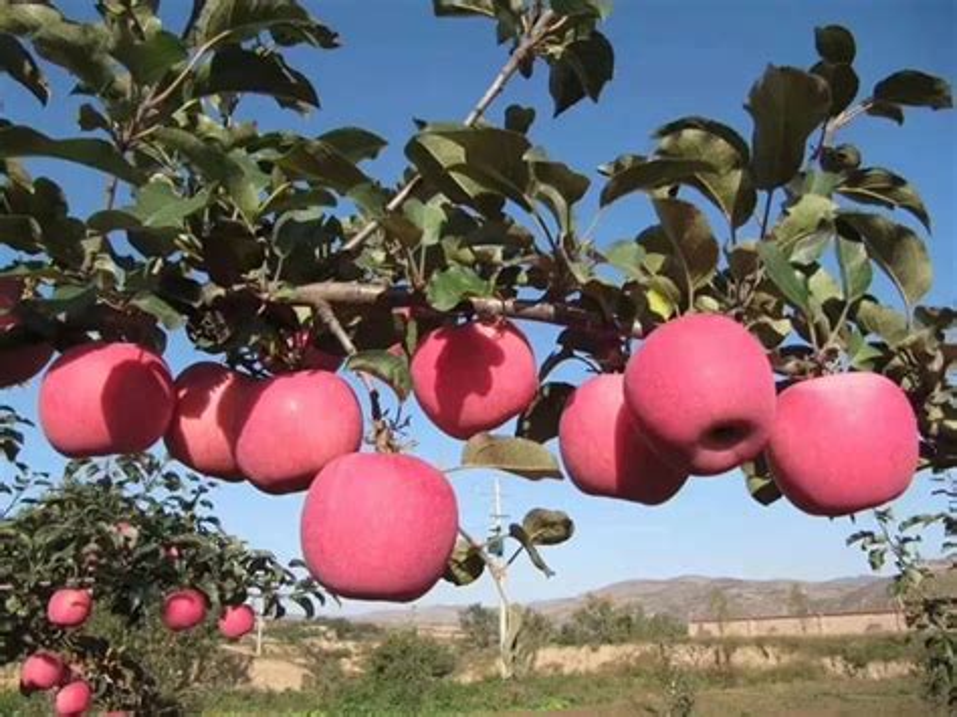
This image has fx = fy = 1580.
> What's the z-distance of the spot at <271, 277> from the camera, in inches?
36.2 inches, roughly.
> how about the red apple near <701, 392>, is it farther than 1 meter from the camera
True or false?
False.
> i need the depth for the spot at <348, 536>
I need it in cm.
I'd estimate 85.7 centimeters.
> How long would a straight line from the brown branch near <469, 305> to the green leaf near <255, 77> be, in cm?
Approximately 19.6 centimeters.
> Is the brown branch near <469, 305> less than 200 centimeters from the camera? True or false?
True.
